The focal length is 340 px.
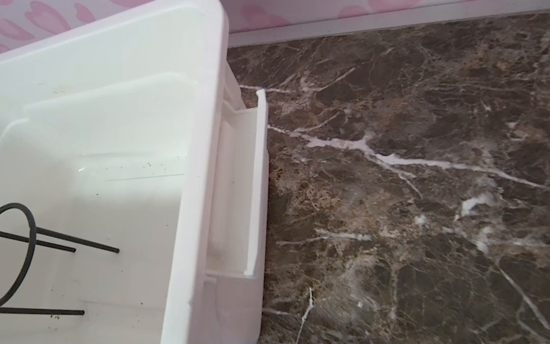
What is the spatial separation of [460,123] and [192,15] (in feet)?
0.777

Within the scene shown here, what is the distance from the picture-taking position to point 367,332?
27.6cm

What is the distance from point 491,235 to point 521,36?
16.9cm

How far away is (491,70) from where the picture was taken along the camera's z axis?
32.1 cm

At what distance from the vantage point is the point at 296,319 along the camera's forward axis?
293 millimetres

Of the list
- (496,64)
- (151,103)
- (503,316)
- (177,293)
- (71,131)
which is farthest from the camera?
(71,131)

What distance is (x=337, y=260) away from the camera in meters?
0.301

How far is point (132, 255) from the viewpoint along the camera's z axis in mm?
334

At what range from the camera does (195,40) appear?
0.769ft

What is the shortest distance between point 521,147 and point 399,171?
8.8 centimetres

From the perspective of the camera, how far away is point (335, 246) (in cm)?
30.5

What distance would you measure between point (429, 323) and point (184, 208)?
0.207 metres

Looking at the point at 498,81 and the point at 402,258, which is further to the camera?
the point at 498,81

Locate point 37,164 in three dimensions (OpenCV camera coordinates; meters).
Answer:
(-0.278, -0.008, 0.364)

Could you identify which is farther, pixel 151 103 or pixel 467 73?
pixel 467 73

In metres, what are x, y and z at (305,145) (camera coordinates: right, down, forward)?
(0.028, -0.024, 0.347)

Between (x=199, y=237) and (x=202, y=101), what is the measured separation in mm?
73

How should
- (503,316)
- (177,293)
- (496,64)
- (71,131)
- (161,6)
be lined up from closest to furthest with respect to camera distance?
(177,293)
(161,6)
(503,316)
(496,64)
(71,131)

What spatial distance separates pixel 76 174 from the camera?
1.287 ft

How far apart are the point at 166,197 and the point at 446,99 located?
279 mm

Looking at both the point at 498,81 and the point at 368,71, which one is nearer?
the point at 498,81

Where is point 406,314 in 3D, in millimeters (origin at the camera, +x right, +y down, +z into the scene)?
(97, 102, 273)

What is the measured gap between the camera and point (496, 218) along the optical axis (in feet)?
0.918
